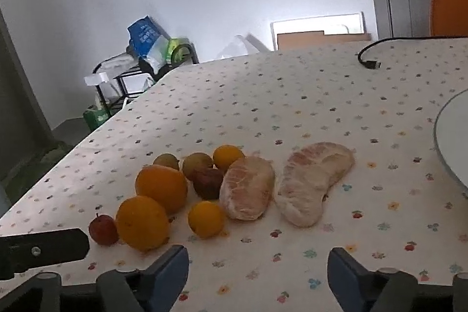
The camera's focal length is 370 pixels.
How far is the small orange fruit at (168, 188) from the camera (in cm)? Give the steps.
Physical size ≈ 4.3 cm
Endpoints: (140, 171), (186, 200)
Size in pixels = √((186 - 140)² + (200 - 171)²) = 54 px
Distance from the camera = focal length × physical size / size in pixels = 370 × 4.3 / 54 = 29.5 cm
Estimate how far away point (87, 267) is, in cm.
25.1
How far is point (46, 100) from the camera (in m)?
2.41
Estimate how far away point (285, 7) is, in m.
1.66
